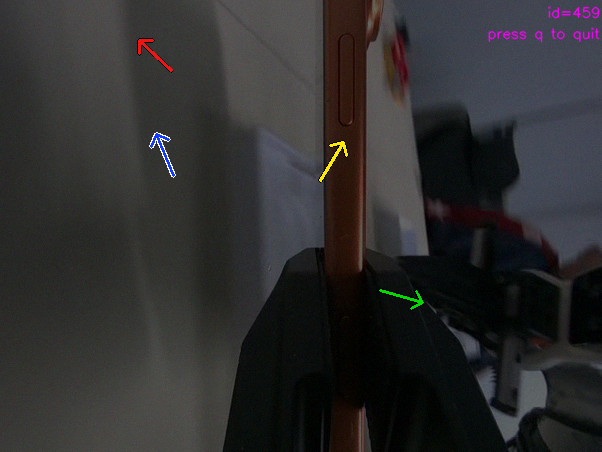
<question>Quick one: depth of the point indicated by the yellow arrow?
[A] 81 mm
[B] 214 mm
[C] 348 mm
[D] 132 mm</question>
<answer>A</answer>
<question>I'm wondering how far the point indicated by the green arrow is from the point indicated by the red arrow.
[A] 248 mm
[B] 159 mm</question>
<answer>B</answer>
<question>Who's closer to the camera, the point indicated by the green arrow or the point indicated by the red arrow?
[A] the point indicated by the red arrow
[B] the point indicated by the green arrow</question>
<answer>B</answer>
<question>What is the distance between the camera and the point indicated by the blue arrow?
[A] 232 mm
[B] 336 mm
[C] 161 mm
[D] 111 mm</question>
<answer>C</answer>
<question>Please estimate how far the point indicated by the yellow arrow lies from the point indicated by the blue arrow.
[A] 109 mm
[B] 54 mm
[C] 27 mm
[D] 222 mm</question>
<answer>A</answer>
